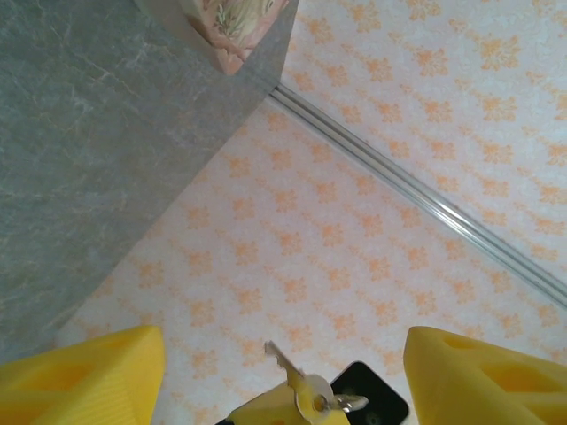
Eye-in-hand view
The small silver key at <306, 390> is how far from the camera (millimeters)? 124
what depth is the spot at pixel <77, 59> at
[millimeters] 246
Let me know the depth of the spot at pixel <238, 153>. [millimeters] 767
